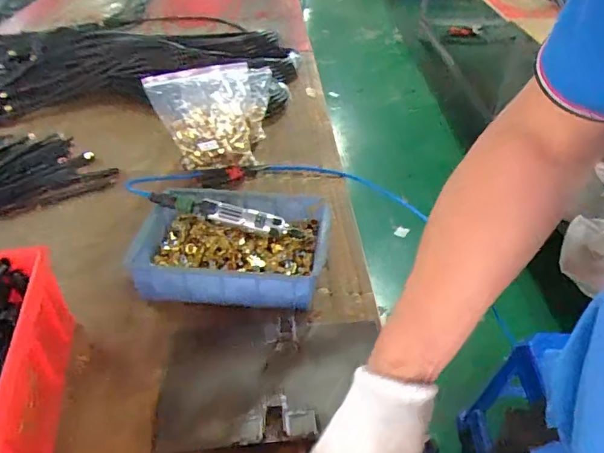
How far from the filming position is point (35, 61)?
1267 mm

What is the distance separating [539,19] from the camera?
2.127 metres

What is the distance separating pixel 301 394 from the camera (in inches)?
23.18

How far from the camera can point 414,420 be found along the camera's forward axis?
33.7 centimetres

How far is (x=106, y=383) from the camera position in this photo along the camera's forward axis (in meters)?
0.606

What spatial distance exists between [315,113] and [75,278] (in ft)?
2.540

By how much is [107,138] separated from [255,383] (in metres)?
0.716

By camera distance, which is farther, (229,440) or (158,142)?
(158,142)

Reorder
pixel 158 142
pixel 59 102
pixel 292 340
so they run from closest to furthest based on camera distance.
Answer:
pixel 292 340, pixel 158 142, pixel 59 102

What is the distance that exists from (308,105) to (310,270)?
67.1 centimetres

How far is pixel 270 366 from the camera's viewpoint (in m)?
0.621

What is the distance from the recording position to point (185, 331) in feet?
2.207

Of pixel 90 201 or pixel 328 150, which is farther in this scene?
pixel 328 150

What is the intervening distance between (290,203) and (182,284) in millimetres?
245

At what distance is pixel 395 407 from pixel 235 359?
0.342m

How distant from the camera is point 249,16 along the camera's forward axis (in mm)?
1810

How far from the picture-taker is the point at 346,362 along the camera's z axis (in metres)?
0.616

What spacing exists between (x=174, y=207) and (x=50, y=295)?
0.825 ft

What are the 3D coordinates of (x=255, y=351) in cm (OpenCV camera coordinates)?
(-6.5, 17.4, 64.3)

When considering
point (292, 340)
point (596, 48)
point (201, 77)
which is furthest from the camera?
point (201, 77)

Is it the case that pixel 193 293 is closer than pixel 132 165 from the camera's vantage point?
Yes

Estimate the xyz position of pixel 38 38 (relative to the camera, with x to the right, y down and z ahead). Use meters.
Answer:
(-0.737, -0.526, 1.295)

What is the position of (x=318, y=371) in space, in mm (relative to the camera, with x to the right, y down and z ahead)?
(22, 191, 607)
